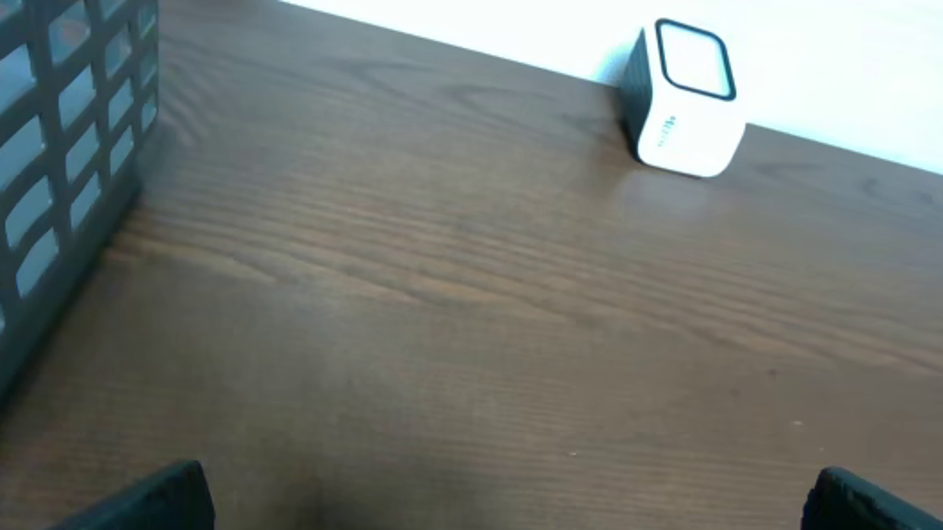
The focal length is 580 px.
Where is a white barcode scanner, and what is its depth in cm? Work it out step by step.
Position in the image: (680, 84)
Edges: (660, 19), (698, 175)
Size in the image = sqrt((698 - 660)^2 + (175 - 19)^2) = 161 px
Physical size: about 13.7 cm
Depth = focal length * physical size / size in the image = 580 * 13.7 / 161 = 49.4 cm
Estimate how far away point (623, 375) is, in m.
0.31
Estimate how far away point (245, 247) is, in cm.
29.6
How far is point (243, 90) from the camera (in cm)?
39.4
